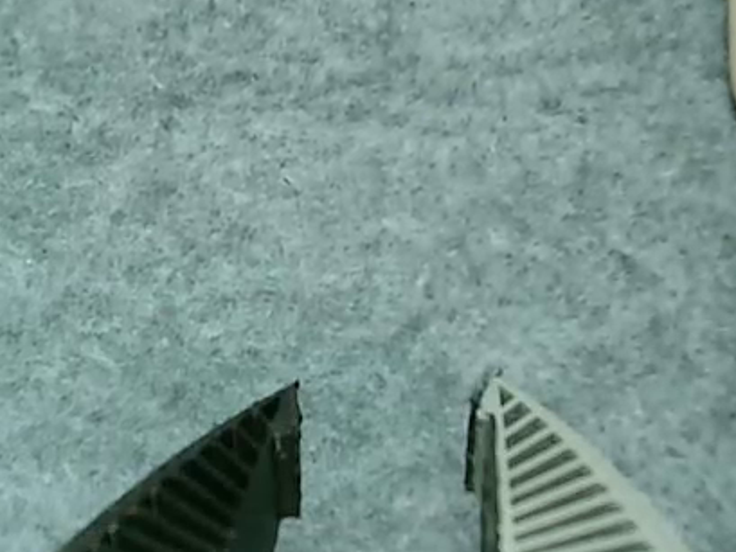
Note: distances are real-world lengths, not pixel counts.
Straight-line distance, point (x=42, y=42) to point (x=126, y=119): 2.1 cm.
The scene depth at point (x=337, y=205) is 13.5 cm.
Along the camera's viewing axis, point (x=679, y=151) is 13.2 cm out.
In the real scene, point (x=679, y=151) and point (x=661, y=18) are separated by 2.2 cm, point to point.
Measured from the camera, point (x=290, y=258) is 13.5 cm away.
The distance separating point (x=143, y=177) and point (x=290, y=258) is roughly 2.9 cm.
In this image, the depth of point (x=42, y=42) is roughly 14.2 cm.
